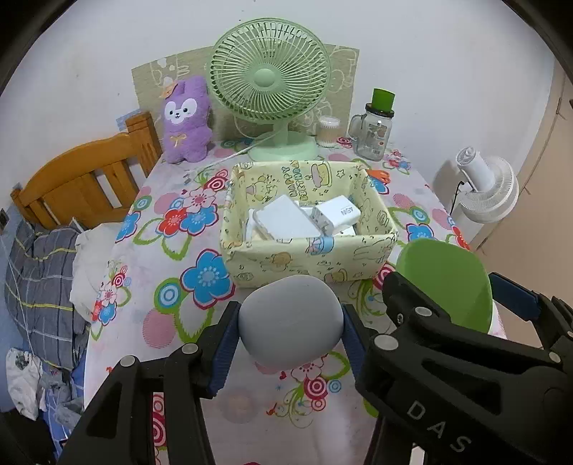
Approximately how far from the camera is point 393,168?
49.7 centimetres

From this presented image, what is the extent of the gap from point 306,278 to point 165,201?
409mm

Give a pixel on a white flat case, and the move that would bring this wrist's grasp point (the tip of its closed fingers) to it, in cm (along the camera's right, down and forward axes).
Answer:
(286, 221), offset (-0.3, -7.1, 14.6)

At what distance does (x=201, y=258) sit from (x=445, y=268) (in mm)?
312

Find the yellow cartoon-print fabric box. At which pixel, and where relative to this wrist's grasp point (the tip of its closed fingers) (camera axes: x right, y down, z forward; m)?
(250, 254), offset (-0.038, -0.031, 0.087)

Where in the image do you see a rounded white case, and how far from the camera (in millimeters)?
[289, 320], 105 millimeters

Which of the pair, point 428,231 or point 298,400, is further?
point 428,231

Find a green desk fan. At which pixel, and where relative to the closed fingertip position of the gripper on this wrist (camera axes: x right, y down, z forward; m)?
(268, 82), offset (-0.033, -0.308, 0.150)

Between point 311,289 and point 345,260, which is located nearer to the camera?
point 311,289

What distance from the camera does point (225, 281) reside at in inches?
11.79

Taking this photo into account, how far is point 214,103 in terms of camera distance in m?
0.47

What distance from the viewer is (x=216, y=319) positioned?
0.27m

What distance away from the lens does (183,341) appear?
0.24m

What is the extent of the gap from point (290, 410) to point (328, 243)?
0.637 ft

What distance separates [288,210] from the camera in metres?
0.28

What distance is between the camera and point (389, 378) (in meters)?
0.05

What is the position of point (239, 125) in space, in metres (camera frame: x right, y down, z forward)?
(-0.140, -0.349, 0.531)

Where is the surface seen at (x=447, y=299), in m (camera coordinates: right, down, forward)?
(0.094, 0.029, 0.103)

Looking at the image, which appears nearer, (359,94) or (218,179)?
(218,179)

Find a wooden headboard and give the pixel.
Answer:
(78, 179)

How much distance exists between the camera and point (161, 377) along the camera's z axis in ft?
0.20

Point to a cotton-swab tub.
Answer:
(327, 130)

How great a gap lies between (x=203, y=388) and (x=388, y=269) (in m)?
0.32
